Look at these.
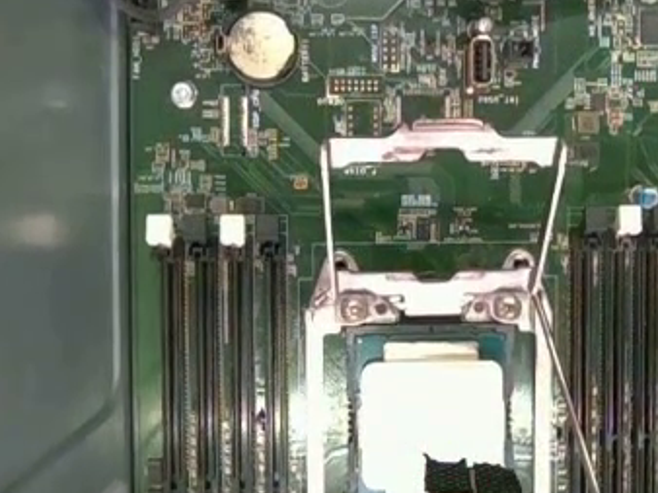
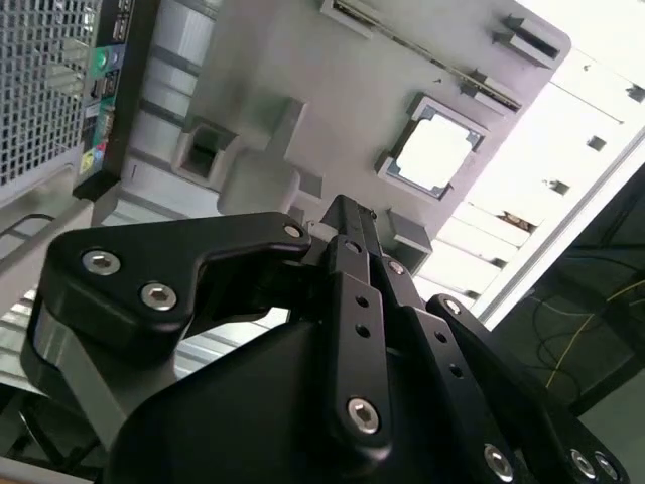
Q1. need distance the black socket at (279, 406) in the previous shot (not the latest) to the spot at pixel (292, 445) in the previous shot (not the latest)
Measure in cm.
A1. 1.3 centimetres.

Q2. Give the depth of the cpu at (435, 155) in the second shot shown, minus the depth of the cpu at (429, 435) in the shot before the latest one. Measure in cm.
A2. 4.6 centimetres.

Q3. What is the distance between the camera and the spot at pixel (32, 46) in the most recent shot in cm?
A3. 17.4 centimetres.

